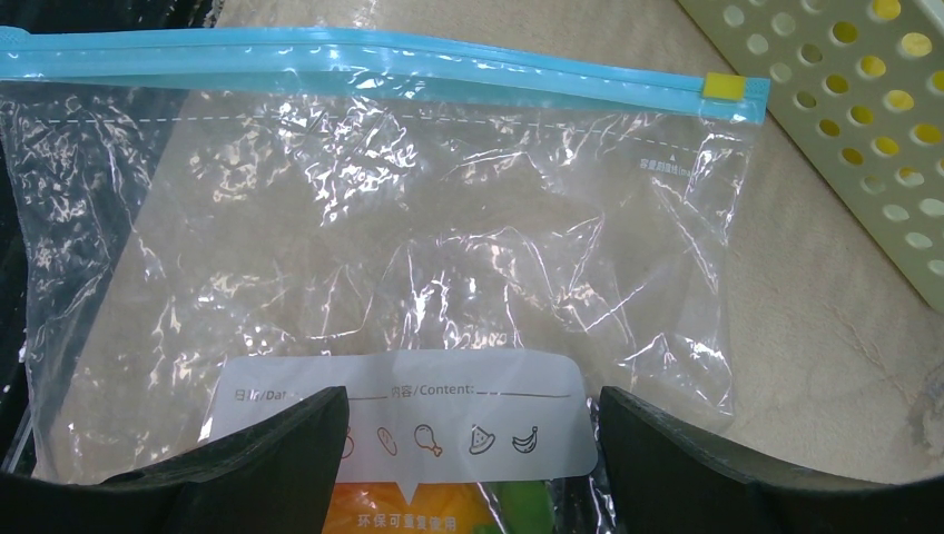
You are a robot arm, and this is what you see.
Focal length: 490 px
Input: The white label doesn't move. Which way, right or left, does the teal-blue zip strip need to travel in the image to reach it?
(A) left
(B) right
Output: B
Input: Select up or down. In the frame, which way is the white label from the teal-blue zip strip?
(A) down
(B) up
Output: A
